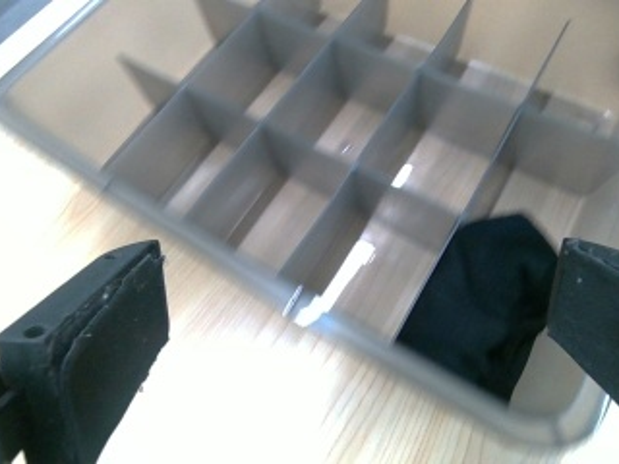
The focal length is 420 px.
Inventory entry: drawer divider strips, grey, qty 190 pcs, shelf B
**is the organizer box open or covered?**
open, no lid on

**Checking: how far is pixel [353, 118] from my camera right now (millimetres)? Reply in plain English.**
That's 291 millimeters.

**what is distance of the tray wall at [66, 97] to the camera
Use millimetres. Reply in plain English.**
252 millimeters or so.

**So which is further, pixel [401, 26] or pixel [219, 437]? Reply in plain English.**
I think pixel [401, 26].

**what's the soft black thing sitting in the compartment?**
It's a piece of black fabric, possibly a folded sock.

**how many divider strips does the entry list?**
The entry lists 190 pcs of divider strips.

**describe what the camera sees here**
A robot gripper's dark fingers are over a grey divided organizer box on a light wood surface, with a bundle of black fabric in one compartment.

